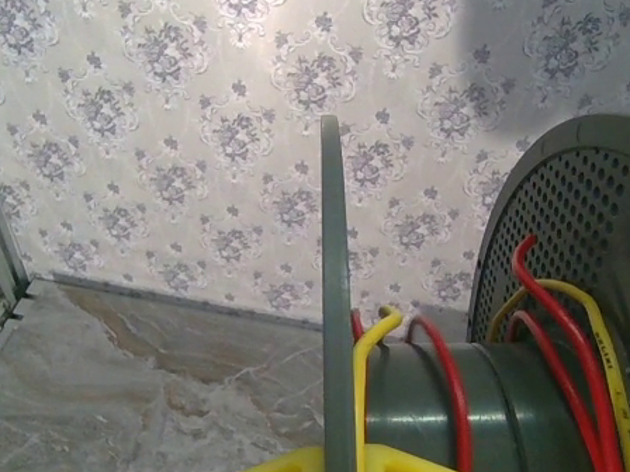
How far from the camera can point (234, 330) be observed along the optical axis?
2.000ft

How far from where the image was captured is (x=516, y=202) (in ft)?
0.580

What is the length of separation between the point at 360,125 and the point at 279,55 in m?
0.085

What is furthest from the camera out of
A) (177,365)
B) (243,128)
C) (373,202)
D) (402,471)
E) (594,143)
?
(177,365)

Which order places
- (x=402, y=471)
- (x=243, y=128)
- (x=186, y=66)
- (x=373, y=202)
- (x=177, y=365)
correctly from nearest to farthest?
(x=402, y=471) < (x=186, y=66) < (x=243, y=128) < (x=373, y=202) < (x=177, y=365)

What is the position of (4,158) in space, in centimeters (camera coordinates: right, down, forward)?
(-29.1, -7.3, 52.7)

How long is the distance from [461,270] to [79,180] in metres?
0.383

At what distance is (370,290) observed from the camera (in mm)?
587

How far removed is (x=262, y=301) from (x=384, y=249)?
161 millimetres

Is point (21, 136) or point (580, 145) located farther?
point (21, 136)

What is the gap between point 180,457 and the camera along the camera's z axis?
0.500 m

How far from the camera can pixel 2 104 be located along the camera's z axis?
487 mm

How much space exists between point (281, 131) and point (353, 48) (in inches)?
3.70

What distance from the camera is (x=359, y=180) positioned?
1.617ft

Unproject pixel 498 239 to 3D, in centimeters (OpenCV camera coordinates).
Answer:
(6.5, 0.1, 19.4)

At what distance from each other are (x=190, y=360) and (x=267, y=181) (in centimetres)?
21.1

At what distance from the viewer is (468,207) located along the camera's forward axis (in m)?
0.497

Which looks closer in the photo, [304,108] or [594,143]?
[594,143]

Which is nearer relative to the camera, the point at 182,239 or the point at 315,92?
the point at 315,92

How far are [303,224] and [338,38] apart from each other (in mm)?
185

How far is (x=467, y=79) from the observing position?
417 mm

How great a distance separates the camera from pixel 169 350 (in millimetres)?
581

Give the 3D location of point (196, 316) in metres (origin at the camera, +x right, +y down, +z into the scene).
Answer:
(-0.133, 0.091, 0.617)
